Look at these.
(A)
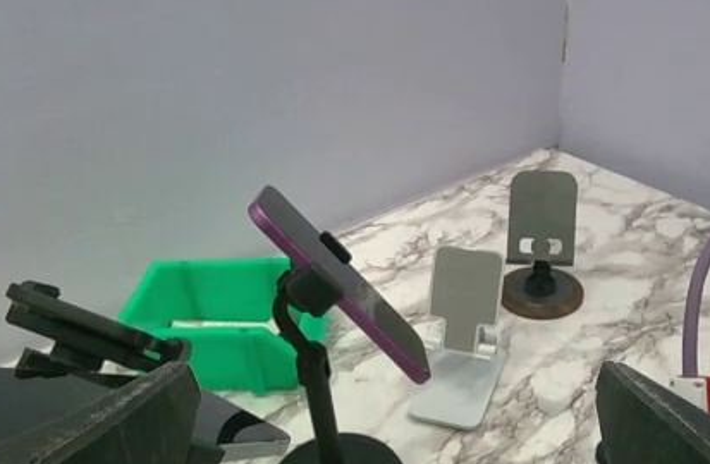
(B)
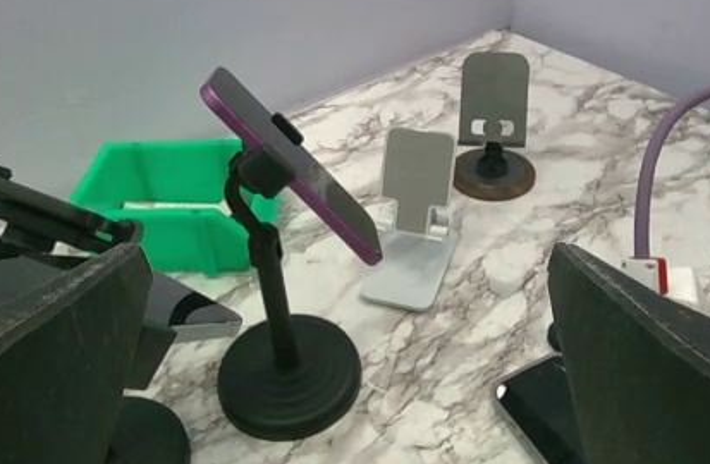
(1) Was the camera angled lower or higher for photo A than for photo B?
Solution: Higher.
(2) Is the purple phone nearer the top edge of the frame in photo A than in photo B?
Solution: No.
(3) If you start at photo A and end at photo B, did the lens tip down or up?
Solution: Down.
